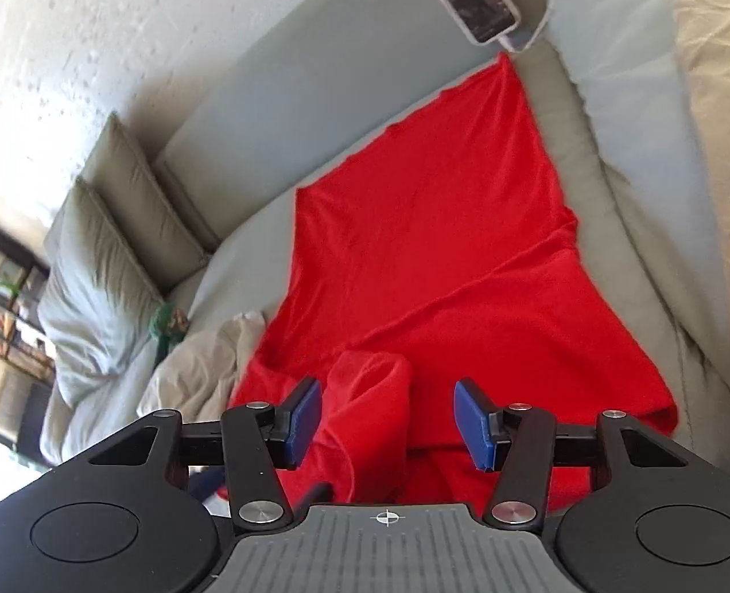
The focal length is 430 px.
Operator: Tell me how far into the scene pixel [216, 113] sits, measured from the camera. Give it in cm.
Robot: 80.2 centimeters
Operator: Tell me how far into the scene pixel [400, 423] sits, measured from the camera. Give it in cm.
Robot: 26.3 centimeters
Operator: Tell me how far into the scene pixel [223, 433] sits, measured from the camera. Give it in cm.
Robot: 8.5 centimeters
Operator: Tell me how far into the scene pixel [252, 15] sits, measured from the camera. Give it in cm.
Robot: 71.3 centimeters
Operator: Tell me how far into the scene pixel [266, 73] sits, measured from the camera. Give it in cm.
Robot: 71.0 centimeters
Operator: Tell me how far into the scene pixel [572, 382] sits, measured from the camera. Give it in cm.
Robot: 22.2 centimeters
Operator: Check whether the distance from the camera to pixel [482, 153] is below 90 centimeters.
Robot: Yep
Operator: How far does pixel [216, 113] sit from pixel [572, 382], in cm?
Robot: 84.3 centimeters
